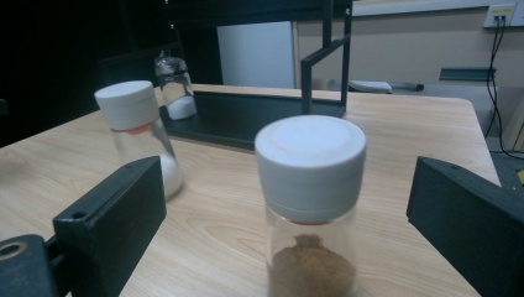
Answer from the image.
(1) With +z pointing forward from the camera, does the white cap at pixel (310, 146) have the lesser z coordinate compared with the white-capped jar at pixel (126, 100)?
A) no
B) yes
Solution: B)
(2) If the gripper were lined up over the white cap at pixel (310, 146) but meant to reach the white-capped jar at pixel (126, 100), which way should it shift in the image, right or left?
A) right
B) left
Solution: B)
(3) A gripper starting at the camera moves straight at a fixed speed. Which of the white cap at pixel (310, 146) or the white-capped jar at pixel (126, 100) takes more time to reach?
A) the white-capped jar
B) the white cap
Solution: A)
